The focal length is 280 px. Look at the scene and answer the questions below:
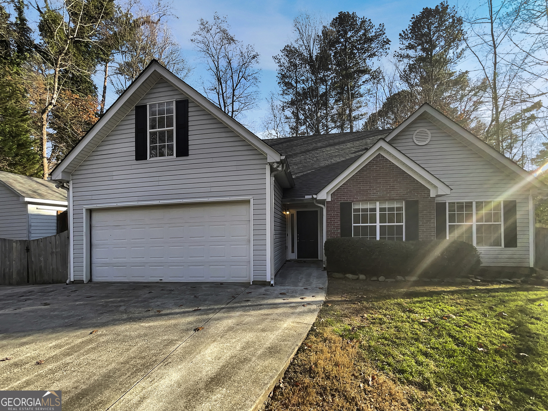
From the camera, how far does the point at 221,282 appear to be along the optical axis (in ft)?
27.3

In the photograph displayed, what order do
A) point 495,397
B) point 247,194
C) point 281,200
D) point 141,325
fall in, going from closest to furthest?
point 495,397, point 141,325, point 247,194, point 281,200

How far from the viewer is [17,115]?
57.5 ft

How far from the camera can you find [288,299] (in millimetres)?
6504

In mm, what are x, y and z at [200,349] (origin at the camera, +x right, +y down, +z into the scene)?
(-1045, 2039, 3972)

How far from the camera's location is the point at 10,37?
1815 centimetres

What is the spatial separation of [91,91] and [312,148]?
2052 centimetres

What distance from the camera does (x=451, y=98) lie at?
2027 centimetres

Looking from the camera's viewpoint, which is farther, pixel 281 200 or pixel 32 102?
pixel 32 102

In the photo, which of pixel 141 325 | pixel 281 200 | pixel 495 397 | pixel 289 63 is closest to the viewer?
pixel 495 397

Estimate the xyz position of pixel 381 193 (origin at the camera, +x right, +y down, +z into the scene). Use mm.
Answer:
(3605, -396, 9439)

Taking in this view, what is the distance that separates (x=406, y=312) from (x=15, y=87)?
24.2 meters

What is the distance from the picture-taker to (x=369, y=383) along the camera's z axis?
3170 millimetres

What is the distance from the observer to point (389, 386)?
3.12 meters

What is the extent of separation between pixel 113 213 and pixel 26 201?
5542 mm

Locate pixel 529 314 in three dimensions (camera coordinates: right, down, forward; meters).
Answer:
(4.88, 2.09, 5.36)

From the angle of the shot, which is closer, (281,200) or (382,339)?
(382,339)

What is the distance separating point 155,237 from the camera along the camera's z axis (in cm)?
885

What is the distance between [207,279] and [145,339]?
407 centimetres

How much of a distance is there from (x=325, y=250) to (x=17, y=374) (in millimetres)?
7405

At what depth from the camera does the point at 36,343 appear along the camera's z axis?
4.37 metres

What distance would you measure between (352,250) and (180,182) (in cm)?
567

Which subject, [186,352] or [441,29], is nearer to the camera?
[186,352]
